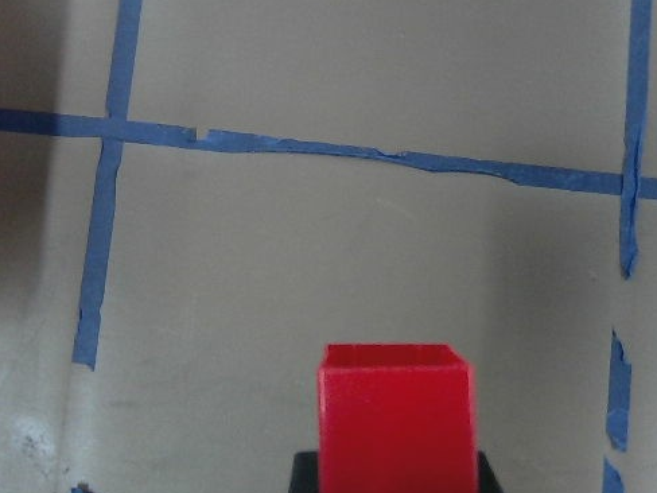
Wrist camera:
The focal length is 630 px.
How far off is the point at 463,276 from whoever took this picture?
Approx. 11.1in
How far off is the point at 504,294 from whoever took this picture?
Approx. 11.1in
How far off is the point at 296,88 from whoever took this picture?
Approx. 11.4in
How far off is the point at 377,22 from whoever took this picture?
Approx. 11.5in
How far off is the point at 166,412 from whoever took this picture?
Approx. 10.8in
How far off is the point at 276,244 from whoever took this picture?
Approx. 11.1in
